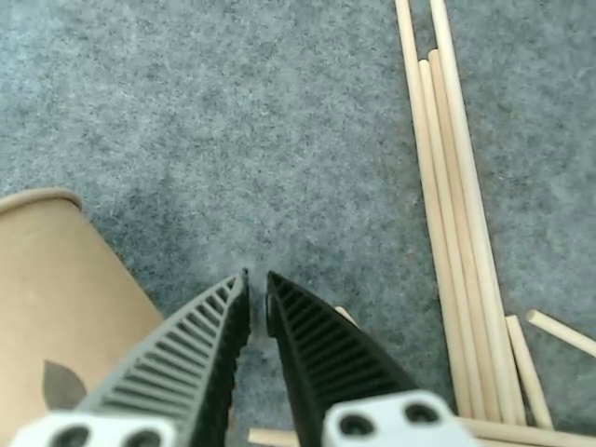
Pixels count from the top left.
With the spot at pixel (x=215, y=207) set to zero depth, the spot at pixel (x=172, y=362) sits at -3.1 inches.
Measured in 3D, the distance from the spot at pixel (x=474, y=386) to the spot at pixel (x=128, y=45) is 7.9 inches.
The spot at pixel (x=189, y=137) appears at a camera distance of 6.9 inches.
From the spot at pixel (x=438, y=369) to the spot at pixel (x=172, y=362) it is 4.6 inches.
